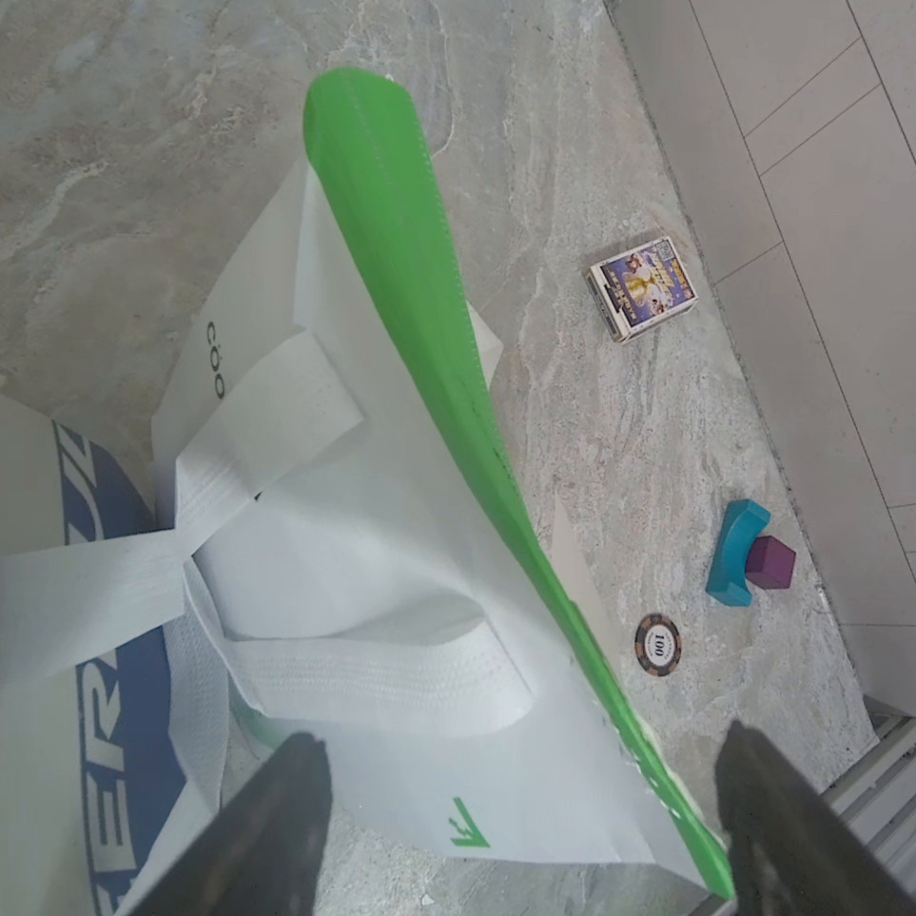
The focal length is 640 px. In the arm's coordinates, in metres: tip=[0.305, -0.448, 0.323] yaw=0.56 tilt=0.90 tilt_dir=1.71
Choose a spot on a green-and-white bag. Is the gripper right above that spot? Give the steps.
Green-and-white bag: at (373, 561)
Going straight down, the gripper lands at: (391, 696)
Offset right in the image ≈ -0.008 m
Offset up in the image ≈ 0.030 m
Image right, in the arm's axes = (cos(yaw), sin(yaw)) = (cos(0.56), sin(0.56)) = (0.847, 0.531)
Image up, in the arm's axes = (-sin(yaw), cos(yaw)) = (-0.531, 0.847)
Move = offset right · image right + offset up · image up = -0.008 · (0.847, 0.531) + 0.030 · (-0.531, 0.847) = (-0.023, 0.021) m
Target = tip + move = (0.305, -0.448) + (-0.023, 0.021) = (0.282, -0.427) m
Length of the move = √((-0.023)² + 0.021²) = 0.031 m
Lined up (within 0.02 m)? 0.031 ≥ 0.02, so no
